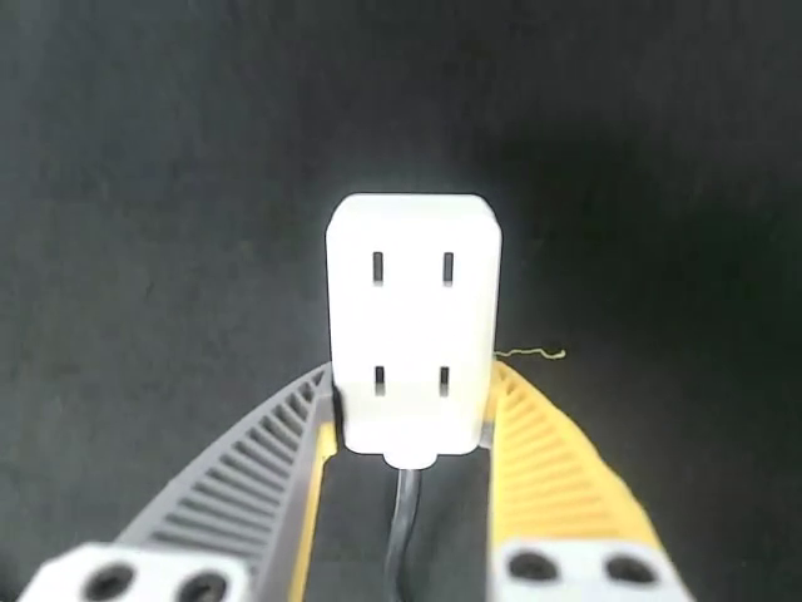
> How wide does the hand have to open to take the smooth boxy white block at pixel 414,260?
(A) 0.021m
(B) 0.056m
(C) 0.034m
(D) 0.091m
C
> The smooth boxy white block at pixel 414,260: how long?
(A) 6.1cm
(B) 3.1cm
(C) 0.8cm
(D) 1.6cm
A
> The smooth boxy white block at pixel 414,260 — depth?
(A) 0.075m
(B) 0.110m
B
